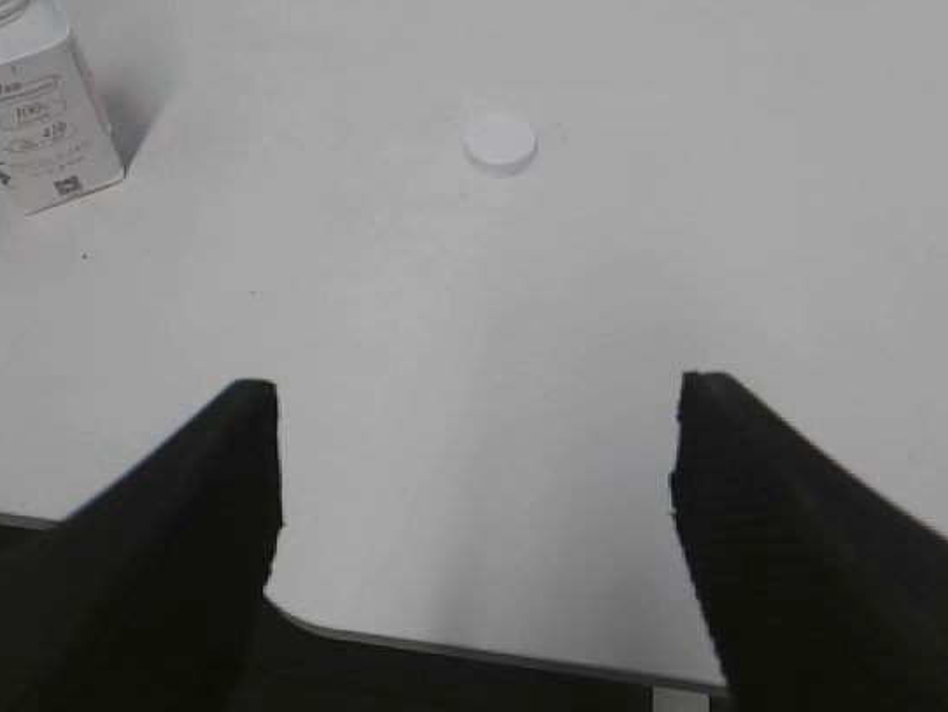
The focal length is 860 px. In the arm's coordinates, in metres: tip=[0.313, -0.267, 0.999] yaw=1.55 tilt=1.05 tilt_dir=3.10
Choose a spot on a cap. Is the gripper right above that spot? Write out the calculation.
Cap: pixel (500, 144)
Going straight down, the gripper lands at: (457, 711)
Error right in the image ≈ 0.022 m
Error up in the image ≈ 0.271 m
Image right, in the arm's axes = (cos(yaw), sin(yaw)) = (cos(1.55), sin(1.55)) = (0.021, 1.000)
Image up, in the arm's axes = (-sin(yaw), cos(yaw)) = (-1.000, 0.021)
Move = error right * image right + error up * image up = 0.022 * (0.021, 1.000) + 0.271 * (-1.000, 0.021) = (-0.271, 0.028) m
Goal = tip + move = (0.313, -0.267) + (-0.271, 0.028) = (0.042, -0.239) m
Distance to move = sqrt((-0.271)^2 + 0.028^2) = 0.272 m
Lined up (within 0.02 m)? 0.272 >= 0.02, so no
